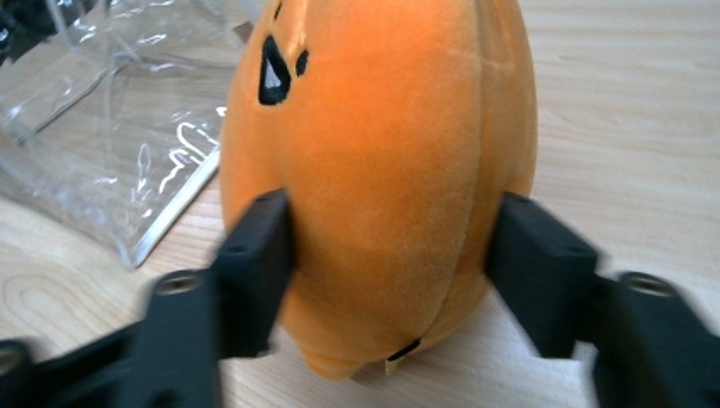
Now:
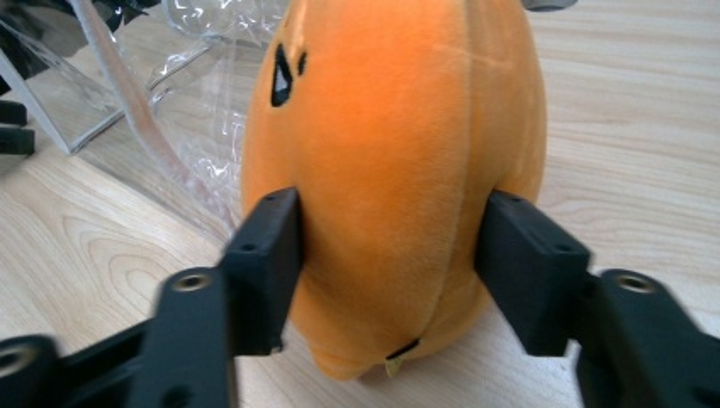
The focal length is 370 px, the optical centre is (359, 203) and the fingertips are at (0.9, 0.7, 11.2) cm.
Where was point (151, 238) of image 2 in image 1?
[49, 256]
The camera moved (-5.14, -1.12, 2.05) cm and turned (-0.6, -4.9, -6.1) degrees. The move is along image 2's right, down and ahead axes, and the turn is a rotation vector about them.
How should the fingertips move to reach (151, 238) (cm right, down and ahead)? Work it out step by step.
In image 1: (49, 256)
Lens distortion: small
Corrected for the turn = (49, 256) rotated by (0.6, 4.9, 6.1) degrees = (96, 219)
Shift in x = 96 - 151 = -55 px
Pixels from centre = 96 - 359 = -263 px
Depth = (focal length * move right - pixels from centre * move ahead) / shift = (370 * (-5.14) - (-263) * 2.05) / (-55) = (-1901.8 - (-539.15)) / (-55) = -1362.65 / (-55) = 24.8 cm
Right of the camera = (x - centre x) * depth / focal length = (151 - 359) * 24.8 / 370 = -13.9 cm
Down from the camera = (y - centre y) * depth / focal length = (238 - 203) * 24.8 / 370 = 2.3 cm
Offset = (right, down, depth) - fingertips = (-13.9, 2.3, 24.8) - (0.9, 0.7, 11.2) = (-14.8, 1.6, 13.6) cm
Between the fingers? no
